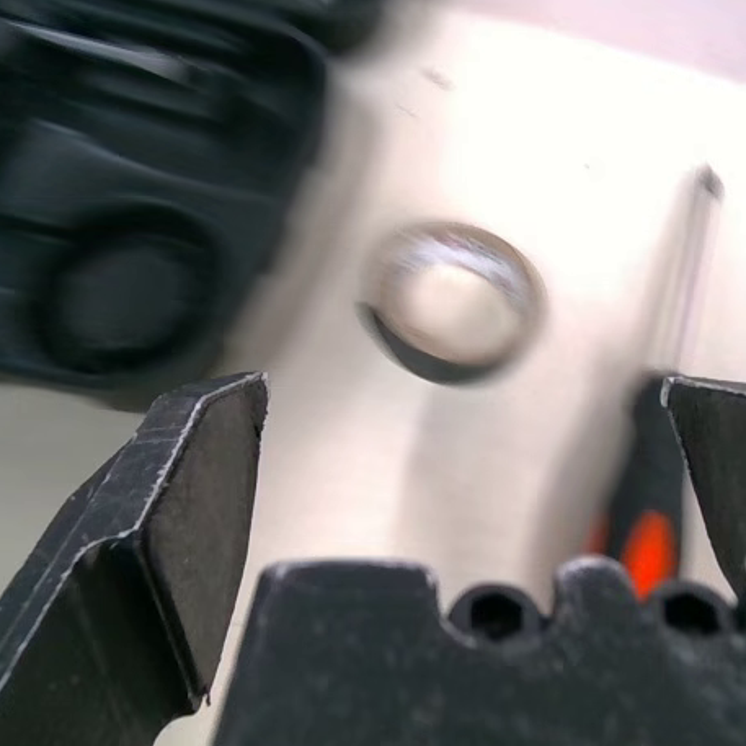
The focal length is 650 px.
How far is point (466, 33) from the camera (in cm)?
23.7
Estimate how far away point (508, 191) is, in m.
0.21
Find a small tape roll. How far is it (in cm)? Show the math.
Position in the image: (456, 297)
Opposite edges: (391, 239), (511, 360)
Size in the image = √((511 − 391)² + (360 − 239)²) = 170 px
Physical size ≈ 5.2 cm
Depth = focal length × physical size / size in the image = 650 × 5.2 / 170 = 19.9 cm
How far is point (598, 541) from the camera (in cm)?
17.0
